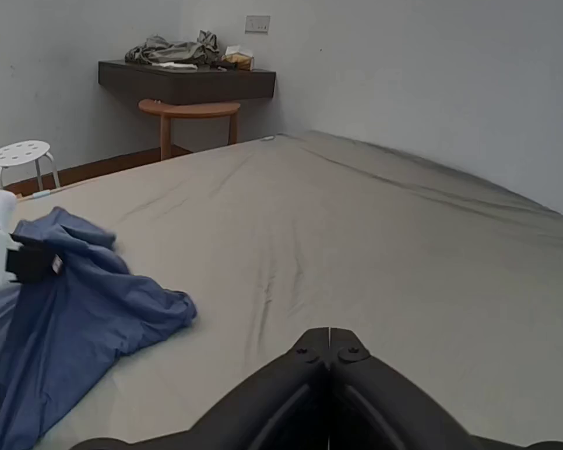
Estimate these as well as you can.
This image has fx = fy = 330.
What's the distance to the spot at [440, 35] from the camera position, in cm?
Somewhere near 102.9 centimeters.
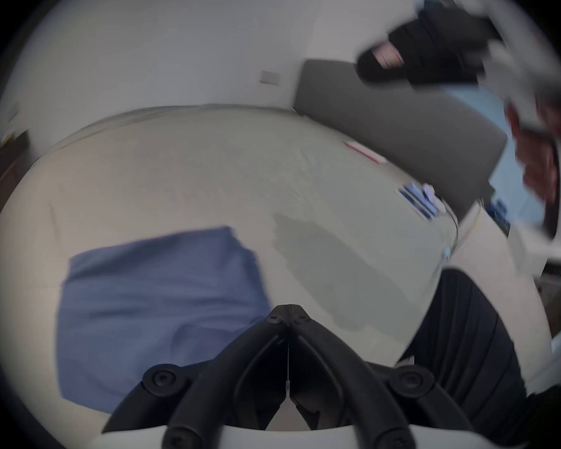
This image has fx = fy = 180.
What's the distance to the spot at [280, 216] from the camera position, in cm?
Somewhere near 29.8 centimeters.
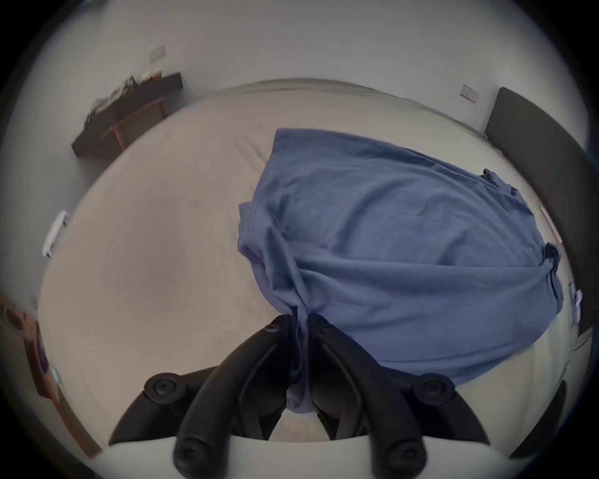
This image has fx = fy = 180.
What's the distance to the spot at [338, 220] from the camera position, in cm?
Somewhere near 16.8 centimeters.
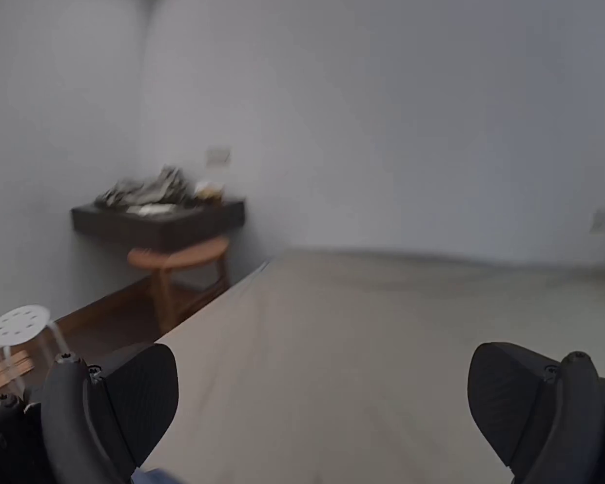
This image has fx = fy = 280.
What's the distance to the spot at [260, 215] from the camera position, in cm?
Somewhere near 155.0 centimeters.
